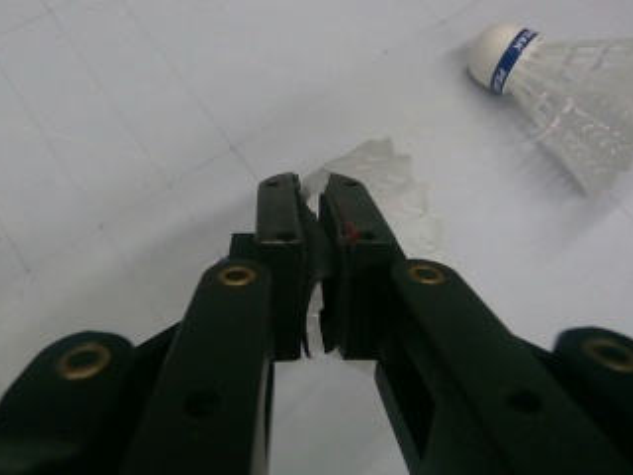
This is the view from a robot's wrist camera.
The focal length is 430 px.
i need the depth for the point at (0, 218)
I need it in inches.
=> 6.1 inches from the camera.
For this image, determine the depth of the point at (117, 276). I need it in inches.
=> Around 6.1 inches.
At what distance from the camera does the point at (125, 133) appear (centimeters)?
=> The point at (125, 133) sits about 17.3 centimeters away.
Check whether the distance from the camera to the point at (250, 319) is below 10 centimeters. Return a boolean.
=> true
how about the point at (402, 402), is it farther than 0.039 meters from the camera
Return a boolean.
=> true
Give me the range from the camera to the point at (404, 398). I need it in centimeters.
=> Around 7.6 centimeters.
